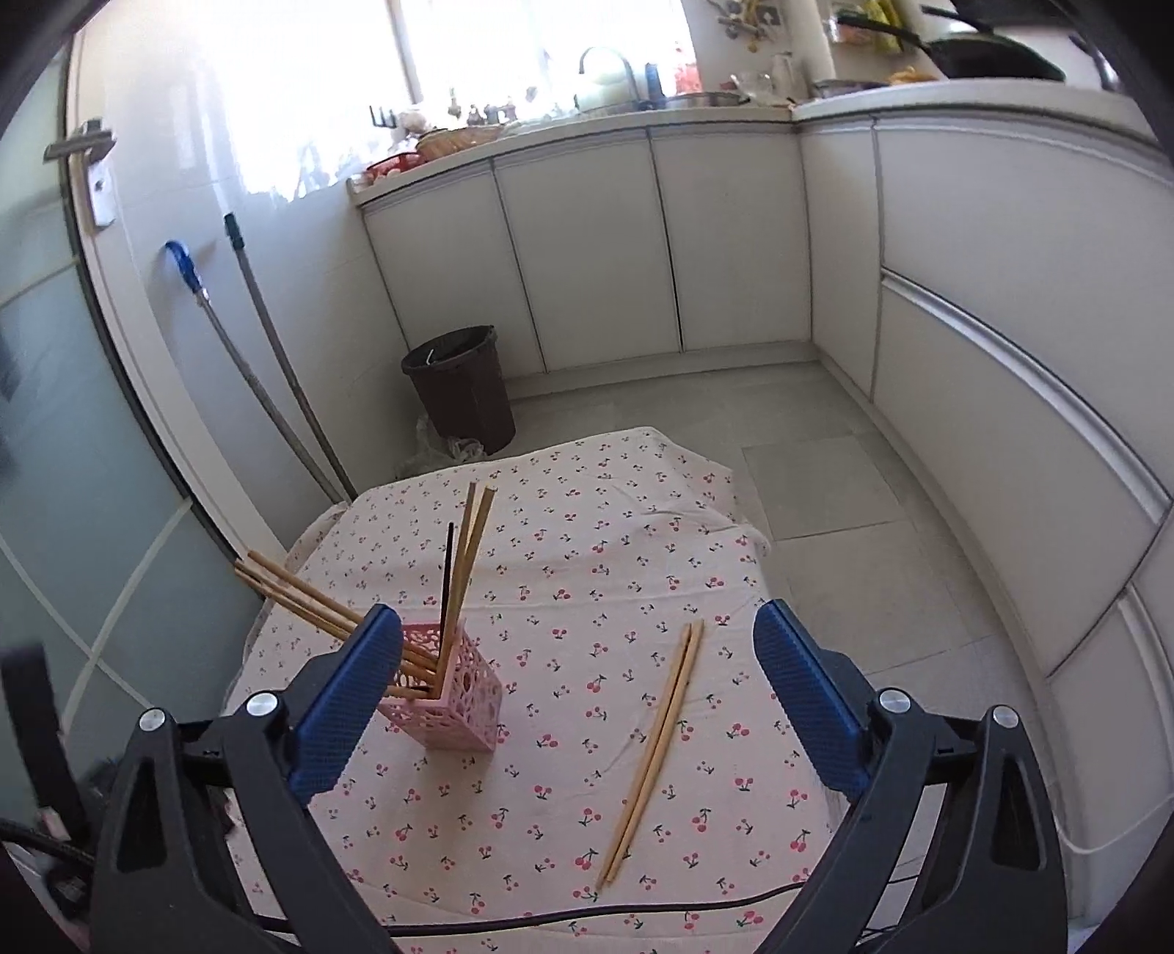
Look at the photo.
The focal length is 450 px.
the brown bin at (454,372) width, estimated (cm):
21.8
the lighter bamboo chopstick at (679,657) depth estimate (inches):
14.1
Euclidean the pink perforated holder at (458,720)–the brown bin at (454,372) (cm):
87.8
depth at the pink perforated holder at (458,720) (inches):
11.3
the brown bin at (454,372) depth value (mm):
1020
